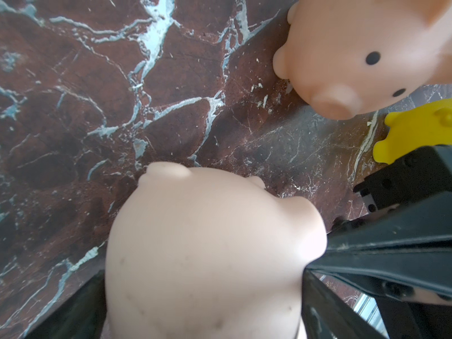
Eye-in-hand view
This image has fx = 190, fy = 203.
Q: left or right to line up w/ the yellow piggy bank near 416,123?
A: right
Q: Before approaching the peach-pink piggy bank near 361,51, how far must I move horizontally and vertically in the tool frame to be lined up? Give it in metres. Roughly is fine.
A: right 0.10 m; up 0.10 m
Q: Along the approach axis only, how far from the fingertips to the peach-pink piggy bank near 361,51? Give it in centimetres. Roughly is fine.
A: ~7 cm
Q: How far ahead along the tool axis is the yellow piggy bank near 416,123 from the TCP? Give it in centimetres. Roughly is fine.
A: ~17 cm
